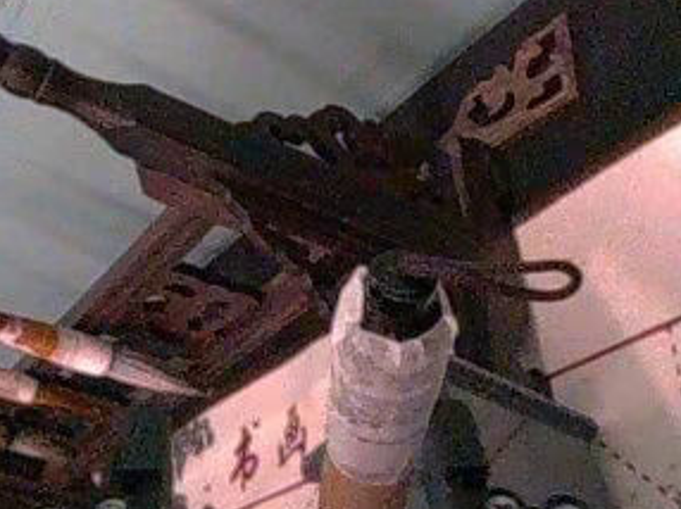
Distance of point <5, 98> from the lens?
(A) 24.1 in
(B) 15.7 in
B

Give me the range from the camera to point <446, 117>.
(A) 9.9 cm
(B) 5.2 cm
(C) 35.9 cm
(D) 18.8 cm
C

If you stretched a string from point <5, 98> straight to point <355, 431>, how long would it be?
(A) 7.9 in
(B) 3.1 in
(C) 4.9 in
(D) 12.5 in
D

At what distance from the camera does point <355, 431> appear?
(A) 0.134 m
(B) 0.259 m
A

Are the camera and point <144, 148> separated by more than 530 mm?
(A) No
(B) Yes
A

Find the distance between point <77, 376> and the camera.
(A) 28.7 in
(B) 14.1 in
B

